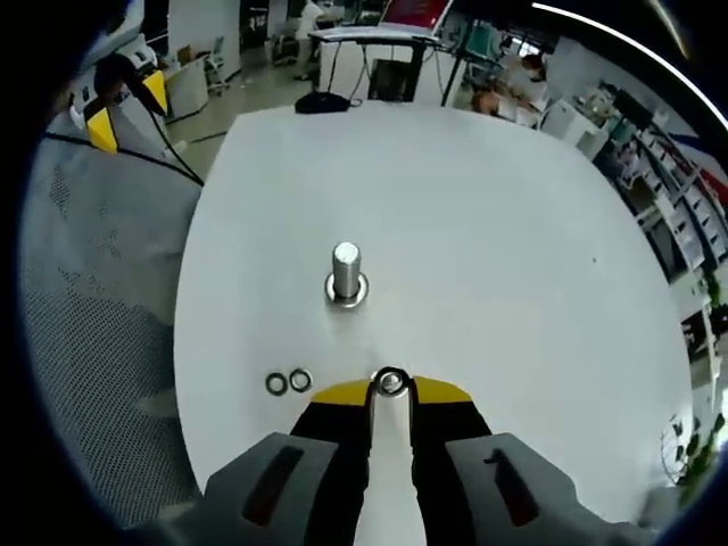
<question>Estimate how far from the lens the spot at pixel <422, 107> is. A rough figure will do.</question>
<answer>Around 0.47 m.</answer>
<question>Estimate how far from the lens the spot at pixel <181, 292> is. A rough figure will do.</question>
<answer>Around 0.19 m.</answer>
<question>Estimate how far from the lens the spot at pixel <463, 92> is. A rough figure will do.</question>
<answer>Around 2.22 m.</answer>
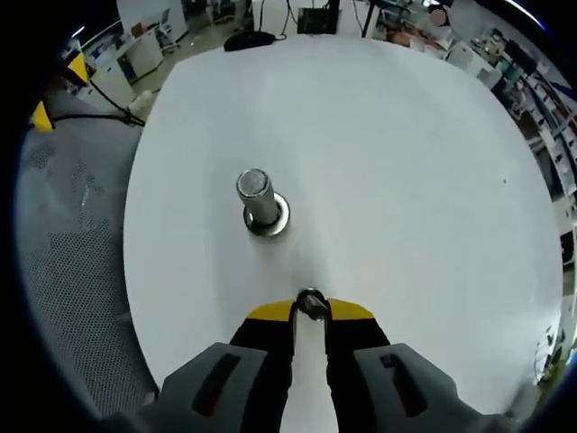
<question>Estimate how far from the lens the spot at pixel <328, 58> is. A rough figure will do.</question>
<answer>Around 0.26 m.</answer>
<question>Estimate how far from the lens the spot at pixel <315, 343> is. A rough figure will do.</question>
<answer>Around 0.13 m.</answer>
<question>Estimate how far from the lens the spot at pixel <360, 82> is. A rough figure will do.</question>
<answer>Around 0.23 m.</answer>
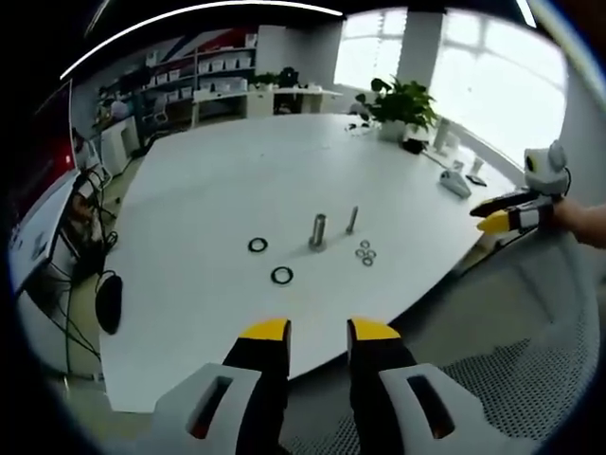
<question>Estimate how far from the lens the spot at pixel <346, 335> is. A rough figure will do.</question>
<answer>Around 0.25 m.</answer>
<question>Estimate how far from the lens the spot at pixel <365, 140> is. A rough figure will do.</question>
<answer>Around 0.86 m.</answer>
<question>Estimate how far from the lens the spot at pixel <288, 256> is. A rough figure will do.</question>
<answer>Around 0.34 m.</answer>
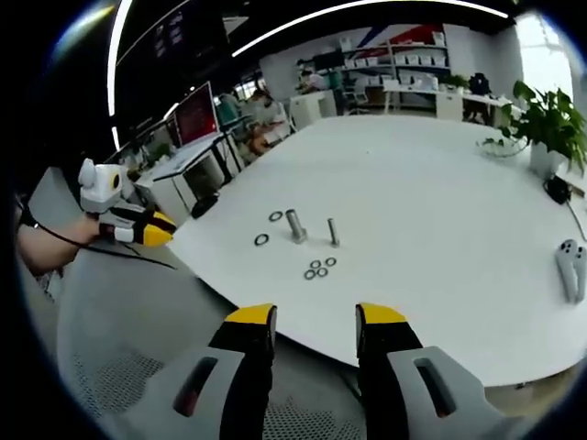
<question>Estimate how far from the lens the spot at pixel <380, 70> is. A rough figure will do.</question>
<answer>Around 3.61 m.</answer>
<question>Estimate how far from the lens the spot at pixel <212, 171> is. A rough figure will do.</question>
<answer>Around 2.13 m.</answer>
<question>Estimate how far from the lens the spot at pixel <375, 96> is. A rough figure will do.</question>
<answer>Around 3.95 m.</answer>
